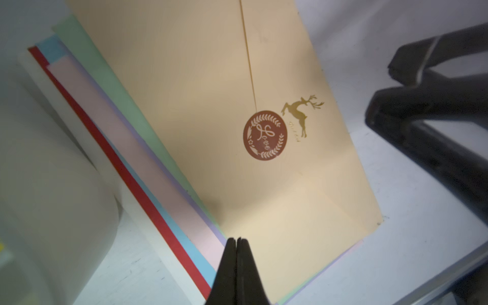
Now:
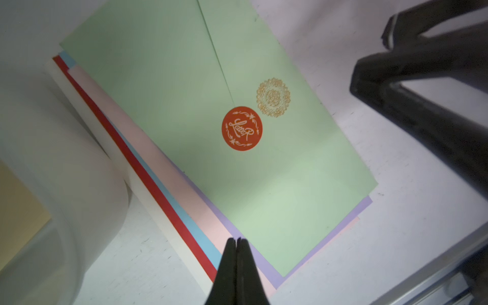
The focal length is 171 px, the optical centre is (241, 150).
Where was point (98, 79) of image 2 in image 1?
[86, 79]
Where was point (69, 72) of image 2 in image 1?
[49, 68]
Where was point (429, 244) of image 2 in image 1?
[427, 266]
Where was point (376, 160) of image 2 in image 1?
[386, 183]
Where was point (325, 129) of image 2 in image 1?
[338, 149]
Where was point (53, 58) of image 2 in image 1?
[29, 49]
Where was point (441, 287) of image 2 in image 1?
out of view
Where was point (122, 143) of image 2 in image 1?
[113, 154]
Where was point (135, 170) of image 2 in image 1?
[127, 184]
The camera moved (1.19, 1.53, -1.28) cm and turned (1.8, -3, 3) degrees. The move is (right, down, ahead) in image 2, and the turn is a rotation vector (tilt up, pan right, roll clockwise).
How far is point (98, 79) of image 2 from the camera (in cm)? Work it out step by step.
In image 1: (86, 79)
Lens distortion: small
Corrected for the turn = (86, 79) rotated by (-1.8, 3, -3) degrees = (100, 96)
Parallax in y = 96 - 79 = 17 px
Pixels from centre = 96 - 150 = -54 px
Depth = (focal length * move down - pixels from centre * move ahead) / parallax = (171 * 1.53 - (-54) * (-1.28)) / 17 = (261.63 - 69.12) / 17 = 192.51 / 17 = 11.3 cm
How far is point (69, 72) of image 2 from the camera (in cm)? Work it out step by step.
In image 1: (49, 68)
Lens distortion: small, but non-square pixels can throw off triangulation
Estimated depth: about 12.1 cm
